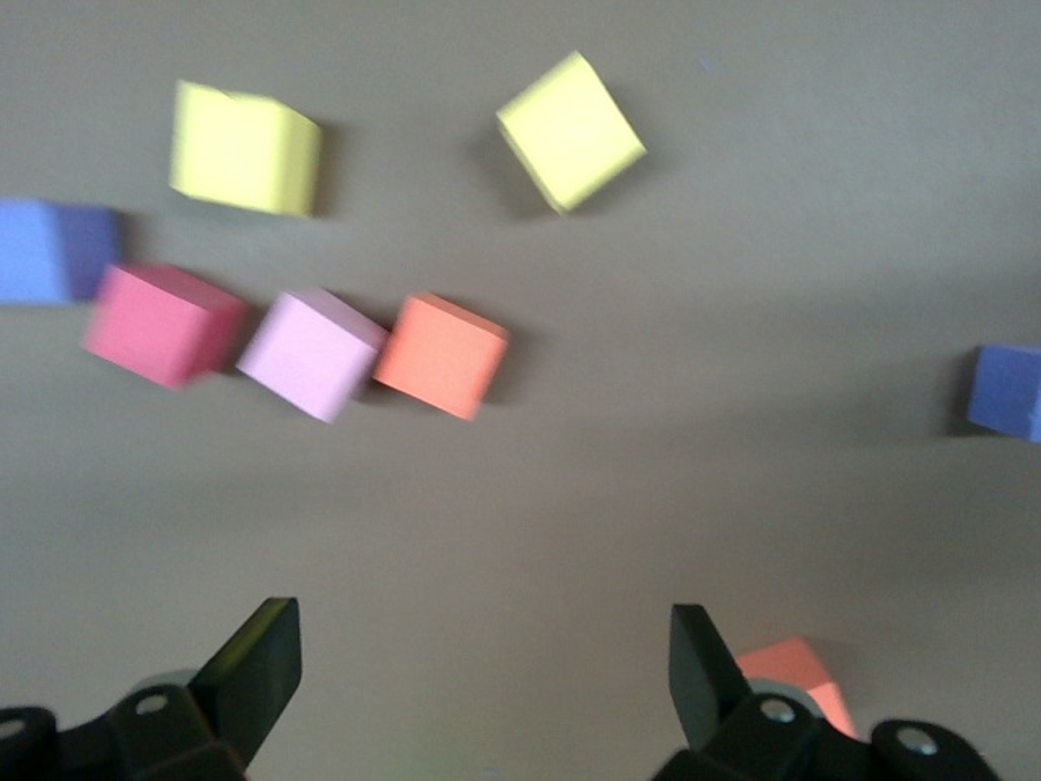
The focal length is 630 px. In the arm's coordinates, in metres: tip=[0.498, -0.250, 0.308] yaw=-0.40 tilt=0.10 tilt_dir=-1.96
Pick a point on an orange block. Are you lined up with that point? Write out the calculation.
Orange block: pixel (443, 353)
Spot straight below the gripper: (511, 402)
Gap right in the image ~ -0.042 m
Gap up in the image ~ 0.044 m
Image right, in the arm's axes = (cos(yaw), sin(yaw)) = (cos(-0.40), sin(-0.40)) = (0.921, -0.389)
Image up, in the arm's axes = (-sin(yaw), cos(yaw)) = (0.389, 0.921)
Move = gap right * image right + gap up * image up = -0.042 * (0.921, -0.389) + 0.044 * (0.389, 0.921) = (-0.022, 0.057) m
Target = tip + move = (0.498, -0.250) + (-0.022, 0.057) = (0.476, -0.193) m
Length of the move = sqrt((-0.022)**2 + 0.057**2) = 0.061 m
Lined up (within 0.02 m)? 0.061 >= 0.02, so no
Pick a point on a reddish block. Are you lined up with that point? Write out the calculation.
Reddish block: pixel (165, 324)
Spot straight below the gripper: (511, 402)
Gap right in the image ~ -0.218 m
Gap up in the image ~ 0.067 m
Image right, in the arm's axes = (cos(yaw), sin(yaw)) = (cos(-0.40), sin(-0.40)) = (0.921, -0.389)
Image up, in the arm's axes = (-sin(yaw), cos(yaw)) = (0.389, 0.921)
Move = gap right * image right + gap up * image up = -0.218 * (0.921, -0.389) + 0.067 * (0.389, 0.921) = (-0.175, 0.147) m
Target = tip + move = (0.498, -0.250) + (-0.175, 0.147) = (0.323, -0.103) m
Length of the move = sqrt((-0.175)**2 + 0.147**2) = 0.229 m
Lined up (within 0.02 m)? 0.229 >= 0.02, so no
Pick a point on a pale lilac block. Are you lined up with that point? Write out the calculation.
Pale lilac block: pixel (313, 350)
Spot straight below the gripper: (511, 402)
Gap right in the image ~ -0.123 m
Gap up in the image ~ 0.049 m
Image right, in the arm's axes = (cos(yaw), sin(yaw)) = (cos(-0.40), sin(-0.40)) = (0.921, -0.389)
Image up, in the arm's axes = (-sin(yaw), cos(yaw)) = (0.389, 0.921)
Move = gap right * image right + gap up * image up = -0.123 * (0.921, -0.389) + 0.049 * (0.389, 0.921) = (-0.094, 0.093) m
Target = tip + move = (0.498, -0.250) + (-0.094, 0.093) = (0.404, -0.157) m
Length of the move = sqrt((-0.094)**2 + 0.093**2) = 0.132 m
Lined up (within 0.02 m)? 0.132 >= 0.02, so no
